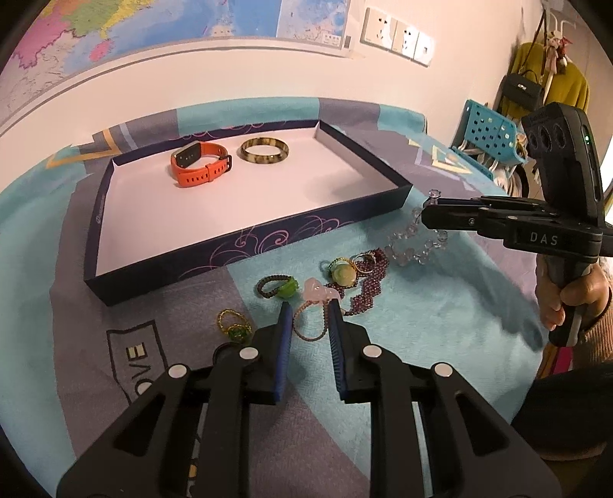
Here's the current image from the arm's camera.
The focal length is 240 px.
Hey, which is nearer the camera, the point at (377, 319) or the point at (197, 232)? Answer in a sentence. -> The point at (377, 319) is nearer the lens.
Between the point at (497, 171) and the point at (138, 153), what's the distance? Tell me briefly. -> Roughly 40.4 in.
Where along the depth axis is the point at (138, 153), counting from the camera? Tell me briefly. -> 8.2 in.
Measure the point at (326, 335) to the point at (269, 320), straight line. Tell me briefly. -> About 1.5 in apart.
What's the as-the-crow-flies distance from the point at (197, 232) to the point at (254, 72)? Tell me briefly. -> Best guess: 11.6 in.
Of the two, the point at (326, 335) and the point at (254, 72), which one is farther back? Answer in a sentence. -> The more distant is the point at (254, 72).
For this image, determine the depth of the point at (269, 320). Tell me briefly. -> 5.6 in, roughly.
What distance separates the point at (497, 171) from the camera? Answer in a sentence. -> The camera is 25.1 in from the point at (497, 171).
